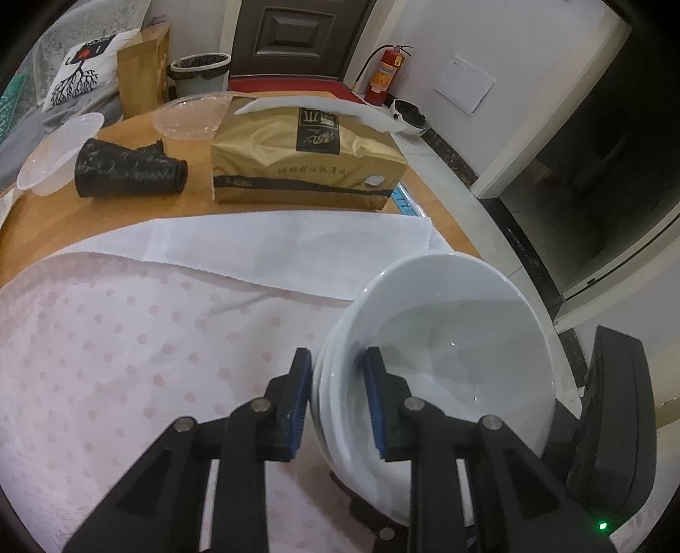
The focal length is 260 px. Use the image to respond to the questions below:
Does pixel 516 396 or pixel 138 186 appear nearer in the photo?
pixel 516 396

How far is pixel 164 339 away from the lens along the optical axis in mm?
137

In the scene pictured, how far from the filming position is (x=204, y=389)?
5.25 inches

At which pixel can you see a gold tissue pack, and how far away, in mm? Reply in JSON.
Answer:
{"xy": [306, 158], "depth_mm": 170}

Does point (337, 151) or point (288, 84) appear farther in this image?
point (288, 84)

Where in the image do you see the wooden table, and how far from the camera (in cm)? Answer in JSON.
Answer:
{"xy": [128, 204], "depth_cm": 16.8}

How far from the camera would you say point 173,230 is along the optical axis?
0.158 meters

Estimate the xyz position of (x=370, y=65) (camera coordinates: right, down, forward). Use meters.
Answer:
(0.212, -1.480, 1.255)

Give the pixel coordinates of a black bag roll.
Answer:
[128, 170]

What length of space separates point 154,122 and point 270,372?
1.070 ft

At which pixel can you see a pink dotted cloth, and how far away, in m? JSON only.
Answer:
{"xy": [128, 349], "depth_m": 0.125}

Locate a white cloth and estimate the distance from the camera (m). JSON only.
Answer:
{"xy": [264, 243], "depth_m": 0.178}

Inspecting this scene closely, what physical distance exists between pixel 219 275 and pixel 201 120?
23.0 centimetres

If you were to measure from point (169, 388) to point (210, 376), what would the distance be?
30 millimetres

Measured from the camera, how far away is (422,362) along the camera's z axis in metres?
0.149

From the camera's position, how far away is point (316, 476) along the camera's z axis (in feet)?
0.419

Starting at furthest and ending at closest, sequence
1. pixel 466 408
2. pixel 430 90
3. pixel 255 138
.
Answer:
pixel 430 90, pixel 255 138, pixel 466 408

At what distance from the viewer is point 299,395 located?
8.5 centimetres

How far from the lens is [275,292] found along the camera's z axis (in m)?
0.173

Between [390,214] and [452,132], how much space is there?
4.657 ft

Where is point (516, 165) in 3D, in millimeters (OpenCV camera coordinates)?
(956, -658, 1047)

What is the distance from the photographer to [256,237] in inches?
6.96
